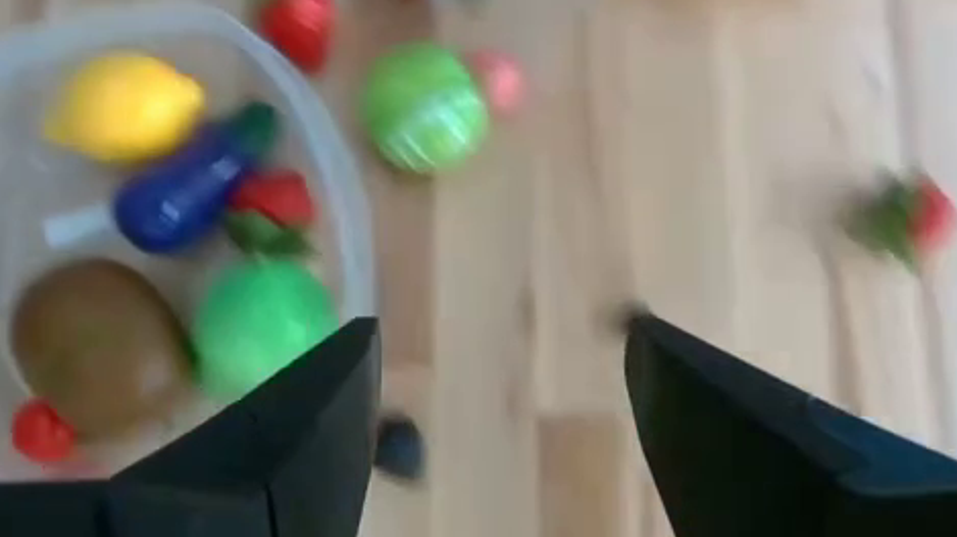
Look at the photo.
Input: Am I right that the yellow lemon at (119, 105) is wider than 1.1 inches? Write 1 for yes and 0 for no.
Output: 1
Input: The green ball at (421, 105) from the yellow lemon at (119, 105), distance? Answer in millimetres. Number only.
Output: 111
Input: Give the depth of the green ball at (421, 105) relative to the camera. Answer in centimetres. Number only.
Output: 25.4
